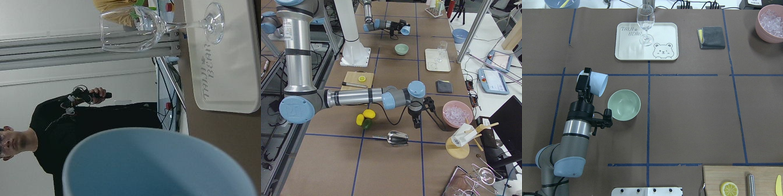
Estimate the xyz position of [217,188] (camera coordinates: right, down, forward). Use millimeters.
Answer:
(59, 61, 188)

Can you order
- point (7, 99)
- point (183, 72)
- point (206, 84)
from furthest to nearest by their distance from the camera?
point (7, 99), point (183, 72), point (206, 84)

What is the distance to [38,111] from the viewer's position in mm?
1712

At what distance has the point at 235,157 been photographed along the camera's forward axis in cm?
45.7

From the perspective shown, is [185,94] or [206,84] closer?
[206,84]

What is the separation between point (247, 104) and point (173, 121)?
2.183 ft

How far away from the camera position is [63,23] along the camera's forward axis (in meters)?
2.500

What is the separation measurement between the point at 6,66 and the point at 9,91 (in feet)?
6.510

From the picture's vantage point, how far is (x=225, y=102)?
460mm

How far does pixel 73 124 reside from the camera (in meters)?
1.221

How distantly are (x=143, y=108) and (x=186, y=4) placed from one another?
1141 mm

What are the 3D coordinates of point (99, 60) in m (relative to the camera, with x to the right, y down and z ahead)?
(-0.071, -0.086, 0.626)

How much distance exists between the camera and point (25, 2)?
8.085 ft

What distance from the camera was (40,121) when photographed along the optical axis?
168.6 cm

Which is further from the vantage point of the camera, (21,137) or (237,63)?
(21,137)

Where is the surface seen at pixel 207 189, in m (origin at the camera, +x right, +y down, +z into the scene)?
(0.054, 0.064, 0.194)

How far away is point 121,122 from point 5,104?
1.337 metres

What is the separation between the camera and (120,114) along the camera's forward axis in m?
1.644

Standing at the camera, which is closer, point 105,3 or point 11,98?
point 105,3

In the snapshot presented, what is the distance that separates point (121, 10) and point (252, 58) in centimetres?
20.4

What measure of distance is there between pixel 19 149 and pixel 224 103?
1500mm

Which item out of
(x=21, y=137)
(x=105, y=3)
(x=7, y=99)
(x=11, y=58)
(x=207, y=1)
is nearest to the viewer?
(x=207, y=1)

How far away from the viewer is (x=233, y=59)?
0.419 metres
